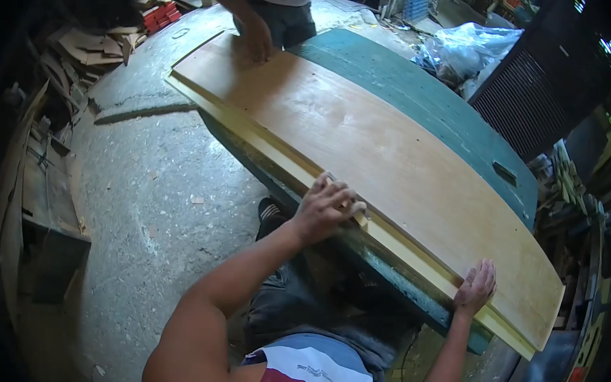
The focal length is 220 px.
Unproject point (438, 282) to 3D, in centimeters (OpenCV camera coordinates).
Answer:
(32.1, 22.0, 42.5)

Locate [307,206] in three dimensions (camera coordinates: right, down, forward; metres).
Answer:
(0.004, 0.030, 0.439)

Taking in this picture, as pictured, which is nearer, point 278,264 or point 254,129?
point 278,264

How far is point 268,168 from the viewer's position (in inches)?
21.74

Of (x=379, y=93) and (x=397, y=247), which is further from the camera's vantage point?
(x=379, y=93)

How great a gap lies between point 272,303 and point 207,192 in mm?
943

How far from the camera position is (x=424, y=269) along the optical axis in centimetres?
43.7

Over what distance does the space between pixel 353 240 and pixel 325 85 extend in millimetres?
455

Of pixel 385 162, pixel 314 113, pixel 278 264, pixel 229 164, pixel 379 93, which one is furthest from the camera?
pixel 229 164

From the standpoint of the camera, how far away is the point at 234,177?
1.272m

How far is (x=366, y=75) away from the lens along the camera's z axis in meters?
0.710

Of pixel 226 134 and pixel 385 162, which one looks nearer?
pixel 385 162

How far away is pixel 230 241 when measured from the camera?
3.762 feet

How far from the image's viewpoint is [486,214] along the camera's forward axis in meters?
0.467

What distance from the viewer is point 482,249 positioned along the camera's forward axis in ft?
1.408

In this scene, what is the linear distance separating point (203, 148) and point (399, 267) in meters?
1.354

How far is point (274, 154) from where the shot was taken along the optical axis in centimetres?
54.3

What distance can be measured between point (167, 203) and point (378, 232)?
1.294 m

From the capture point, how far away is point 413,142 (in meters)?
0.535

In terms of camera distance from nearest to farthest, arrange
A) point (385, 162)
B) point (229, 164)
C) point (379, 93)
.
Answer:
point (385, 162)
point (379, 93)
point (229, 164)

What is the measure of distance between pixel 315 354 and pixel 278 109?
57.2 cm

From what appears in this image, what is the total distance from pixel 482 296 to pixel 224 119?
0.860 meters

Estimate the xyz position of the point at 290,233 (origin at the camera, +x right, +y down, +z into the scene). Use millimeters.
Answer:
(-30, 85, 430)
